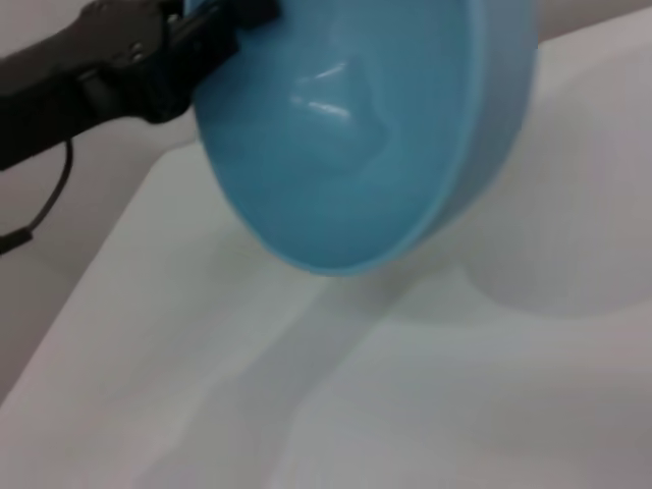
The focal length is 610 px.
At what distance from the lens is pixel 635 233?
28.3cm

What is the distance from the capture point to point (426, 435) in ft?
0.943

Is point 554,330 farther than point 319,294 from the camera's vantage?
No

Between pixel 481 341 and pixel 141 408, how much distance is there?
0.283 metres

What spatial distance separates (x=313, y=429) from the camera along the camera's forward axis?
1.100 ft

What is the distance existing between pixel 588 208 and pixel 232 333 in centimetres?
25.3

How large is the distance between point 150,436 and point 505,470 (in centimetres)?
27.2

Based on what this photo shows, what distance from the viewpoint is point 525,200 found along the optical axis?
0.331 meters

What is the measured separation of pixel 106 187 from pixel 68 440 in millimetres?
400

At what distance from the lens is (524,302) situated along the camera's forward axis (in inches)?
11.65

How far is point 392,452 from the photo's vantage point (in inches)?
11.57

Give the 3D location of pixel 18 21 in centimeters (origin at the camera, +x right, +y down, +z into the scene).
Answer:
(-29.9, -21.4, 59.3)

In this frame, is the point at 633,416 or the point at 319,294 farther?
the point at 319,294

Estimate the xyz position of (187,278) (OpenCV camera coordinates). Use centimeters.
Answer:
(-12.6, 2.9, 53.8)

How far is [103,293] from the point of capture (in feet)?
2.119

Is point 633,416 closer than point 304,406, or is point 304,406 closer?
point 633,416

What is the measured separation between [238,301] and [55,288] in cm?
60.7

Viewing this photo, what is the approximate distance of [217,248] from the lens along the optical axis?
536 mm

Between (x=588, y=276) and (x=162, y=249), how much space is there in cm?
43.5

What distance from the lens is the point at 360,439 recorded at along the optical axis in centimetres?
31.0

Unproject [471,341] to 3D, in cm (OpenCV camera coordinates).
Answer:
(6.7, 4.7, 30.1)
